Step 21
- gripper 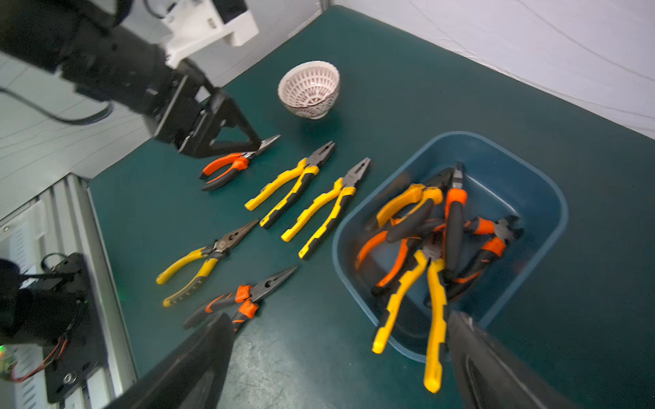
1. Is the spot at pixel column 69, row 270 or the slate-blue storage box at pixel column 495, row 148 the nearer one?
slate-blue storage box at pixel column 495, row 148
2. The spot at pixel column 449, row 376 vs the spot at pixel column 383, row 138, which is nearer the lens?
spot at pixel column 449, row 376
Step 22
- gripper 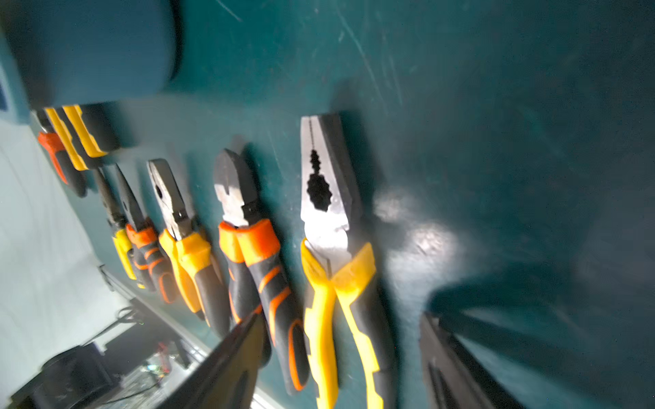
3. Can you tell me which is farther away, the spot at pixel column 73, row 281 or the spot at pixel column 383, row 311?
spot at pixel column 73, row 281
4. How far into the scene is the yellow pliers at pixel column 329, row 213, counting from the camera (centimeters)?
8.5
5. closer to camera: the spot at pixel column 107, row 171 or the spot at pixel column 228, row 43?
spot at pixel column 228, row 43
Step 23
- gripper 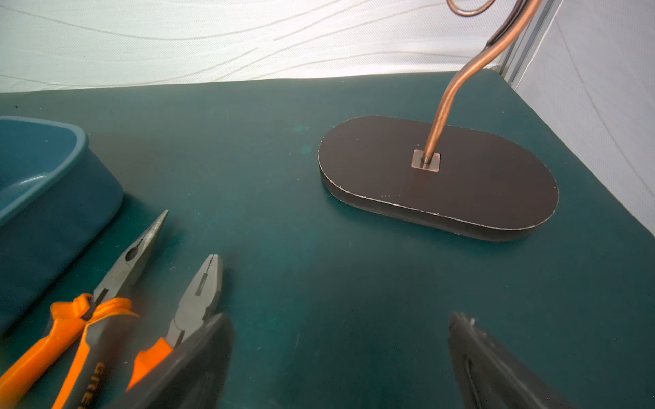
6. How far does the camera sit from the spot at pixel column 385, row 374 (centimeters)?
14.7
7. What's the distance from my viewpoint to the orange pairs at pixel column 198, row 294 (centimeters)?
16.4
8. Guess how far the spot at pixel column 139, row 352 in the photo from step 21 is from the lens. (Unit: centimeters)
31.3
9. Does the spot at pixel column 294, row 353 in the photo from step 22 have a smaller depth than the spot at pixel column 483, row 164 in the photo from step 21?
Yes.
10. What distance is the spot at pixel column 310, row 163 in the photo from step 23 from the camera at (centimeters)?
26.9
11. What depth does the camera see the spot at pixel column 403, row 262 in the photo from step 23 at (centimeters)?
19.2
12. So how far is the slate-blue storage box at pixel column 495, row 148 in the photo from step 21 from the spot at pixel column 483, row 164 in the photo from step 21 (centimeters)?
3.2
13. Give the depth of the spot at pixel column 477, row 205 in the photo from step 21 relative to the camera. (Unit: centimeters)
32.4
